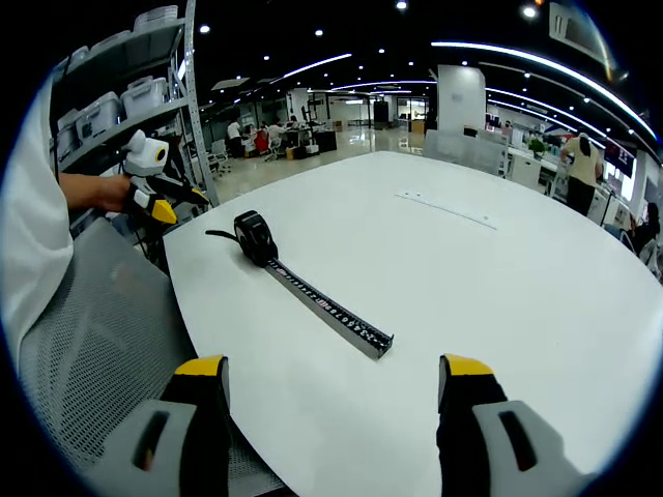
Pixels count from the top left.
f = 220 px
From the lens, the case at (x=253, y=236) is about 13.4 inches away.
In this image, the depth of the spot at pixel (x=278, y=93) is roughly 195.7 inches.
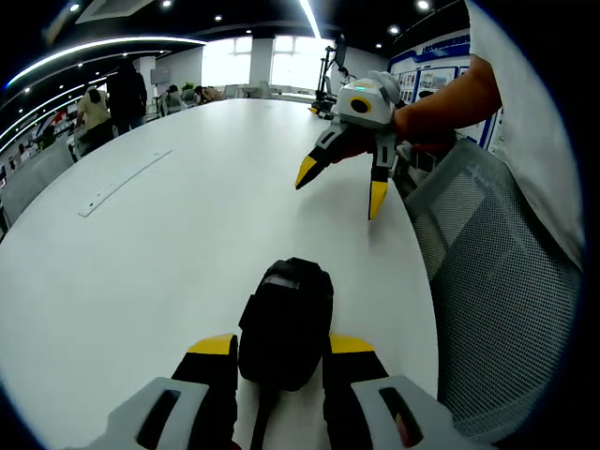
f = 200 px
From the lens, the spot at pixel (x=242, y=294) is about 7.2 inches away.
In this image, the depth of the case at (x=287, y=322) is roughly 3.5 inches.
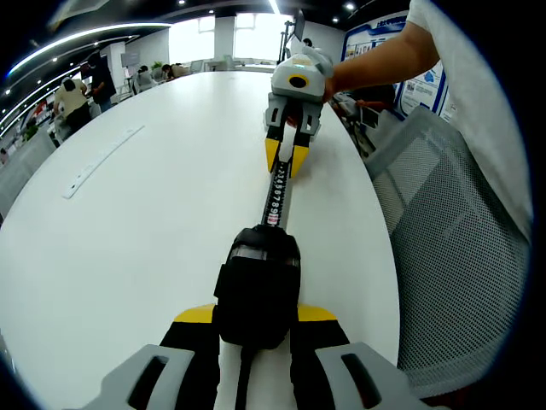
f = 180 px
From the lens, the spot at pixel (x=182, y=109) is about 18.4 inches away.
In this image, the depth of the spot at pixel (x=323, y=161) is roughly 12.6 inches.
